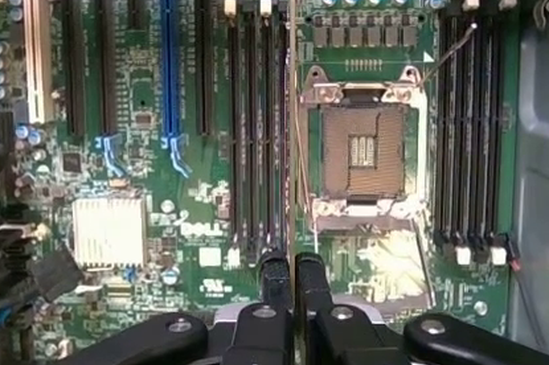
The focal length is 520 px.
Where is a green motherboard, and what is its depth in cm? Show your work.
Pixel: (252, 98)
Edges: (16, 124), (517, 96)
Span in the image = √((517 − 16)² + (124 − 96)²) = 502 px
Physical span ≈ 30.9 cm
Depth = focal length × physical span ÷ span in the image = 520 × 30.9 ÷ 502 = 32.0 cm
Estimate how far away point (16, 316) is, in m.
0.333
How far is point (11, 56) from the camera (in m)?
0.327
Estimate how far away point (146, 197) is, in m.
0.332
